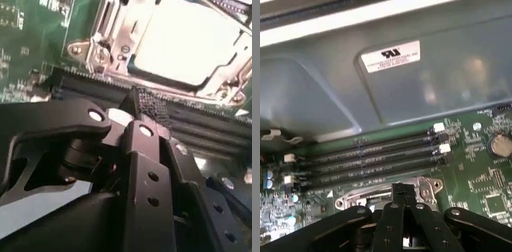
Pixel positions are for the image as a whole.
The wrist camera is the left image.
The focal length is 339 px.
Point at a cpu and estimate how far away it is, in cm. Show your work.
Position in the image: (187, 41)
Edges: (146, 28), (230, 58)
Span in the image = sqrt((230 - 146)^2 + (58 - 28)^2) = 89 px
Actual span: about 4.3 cm
Distance = focal length * actual span / span in the image = 339 * 4.3 / 89 = 16.4 cm
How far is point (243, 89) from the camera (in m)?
0.186
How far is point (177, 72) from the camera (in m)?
0.170
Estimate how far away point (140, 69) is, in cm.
17.2
